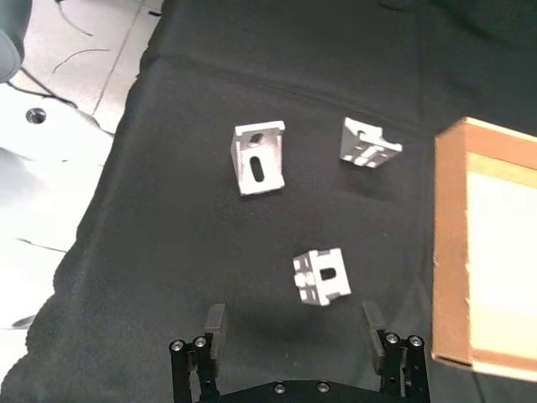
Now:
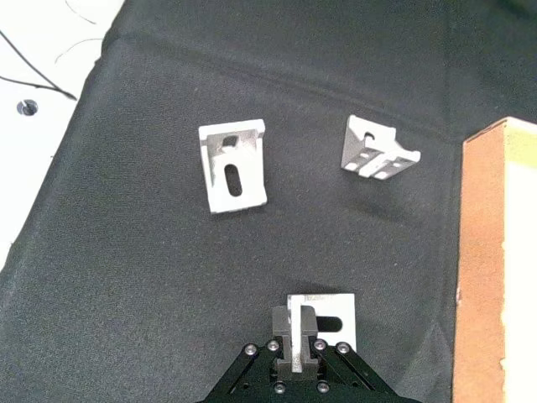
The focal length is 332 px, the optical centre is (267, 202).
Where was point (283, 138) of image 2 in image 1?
[293, 136]
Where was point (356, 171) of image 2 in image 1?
[351, 161]
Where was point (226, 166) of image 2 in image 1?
[251, 158]
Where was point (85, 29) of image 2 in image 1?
[82, 41]
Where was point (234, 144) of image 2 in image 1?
[258, 140]
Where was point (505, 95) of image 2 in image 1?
[467, 99]
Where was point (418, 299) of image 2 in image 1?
[404, 261]
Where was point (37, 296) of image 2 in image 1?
[109, 261]
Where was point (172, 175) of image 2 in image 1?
[208, 165]
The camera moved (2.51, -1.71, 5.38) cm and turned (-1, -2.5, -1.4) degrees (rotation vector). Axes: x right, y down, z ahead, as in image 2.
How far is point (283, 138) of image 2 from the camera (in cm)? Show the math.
Same point in image 1: (293, 136)
Lens distortion: small
Corrected for the turn = (293, 136) rotated by (1, 2.5, 1.4) degrees = (309, 130)
Disparity in x = 309 − 283 = 26 px
Pixels from centre = 309 − 267 = 42 px
Depth = (focal length × move right − pixels from centre × move ahead) / disparity = (332 × 2.51 − 42 × 5.38) / 26 = (833.32 − 225.96) / 26 = 607.36 / 26 = 23.4 cm
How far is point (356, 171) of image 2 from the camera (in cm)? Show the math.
Same point in image 1: (351, 161)
Lens distortion: small
Corrected for the turn = (351, 161) rotated by (1, 2.5, 1.4) degrees = (368, 157)
Disparity in y = 157 − 171 = -14 px
Pixels from centre = 157 − 202 = -45 px
Depth = (focal length × move down − pixels from centre × move ahead) / disparity = (332 × (-1.71) − (-45) × 5.38) / (-14) = (-567.72 − (-242.1)) / (-14) = -325.62 / (-14) = 23.3 cm
